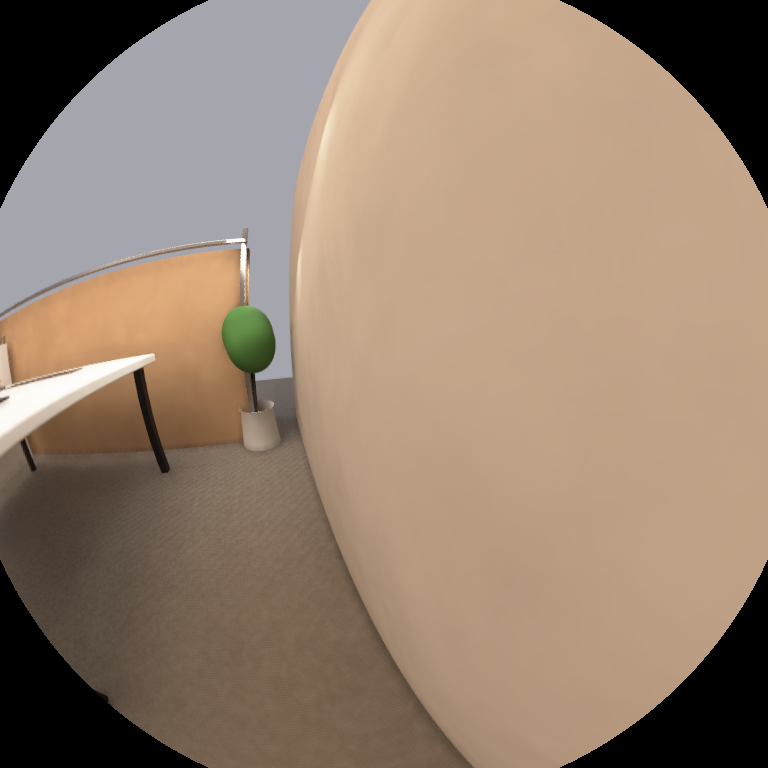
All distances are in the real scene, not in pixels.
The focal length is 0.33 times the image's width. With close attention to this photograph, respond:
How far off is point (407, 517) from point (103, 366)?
1.577m

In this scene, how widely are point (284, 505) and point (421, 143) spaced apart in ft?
4.380

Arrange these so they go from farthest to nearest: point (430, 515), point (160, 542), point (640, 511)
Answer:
1. point (160, 542)
2. point (430, 515)
3. point (640, 511)

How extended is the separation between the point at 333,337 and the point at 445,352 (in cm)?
35.3

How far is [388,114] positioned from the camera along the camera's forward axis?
7.35 inches

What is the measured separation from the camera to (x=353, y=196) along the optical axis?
32.0 centimetres

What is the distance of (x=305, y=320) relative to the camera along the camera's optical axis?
0.906 meters

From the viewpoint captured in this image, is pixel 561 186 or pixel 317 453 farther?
pixel 317 453

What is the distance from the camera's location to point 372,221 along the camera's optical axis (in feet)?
0.873

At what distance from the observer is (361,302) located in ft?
1.067

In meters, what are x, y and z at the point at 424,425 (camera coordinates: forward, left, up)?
(0.213, -0.034, -0.035)

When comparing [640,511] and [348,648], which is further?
[348,648]

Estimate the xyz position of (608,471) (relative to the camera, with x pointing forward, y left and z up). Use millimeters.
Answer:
(73, -95, -37)

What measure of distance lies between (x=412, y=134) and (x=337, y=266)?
0.951 ft

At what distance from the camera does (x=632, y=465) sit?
0.206 ft

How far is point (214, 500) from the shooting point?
1021 millimetres

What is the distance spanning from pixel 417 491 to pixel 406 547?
10.4 centimetres

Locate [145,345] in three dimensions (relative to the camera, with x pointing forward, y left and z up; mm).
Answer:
(1169, 1612, 260)

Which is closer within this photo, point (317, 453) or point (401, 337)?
point (401, 337)

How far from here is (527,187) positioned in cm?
8.8

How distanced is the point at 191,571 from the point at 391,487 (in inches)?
39.82

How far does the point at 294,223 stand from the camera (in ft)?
4.608

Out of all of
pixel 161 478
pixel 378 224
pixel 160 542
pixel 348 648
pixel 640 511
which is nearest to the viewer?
pixel 640 511
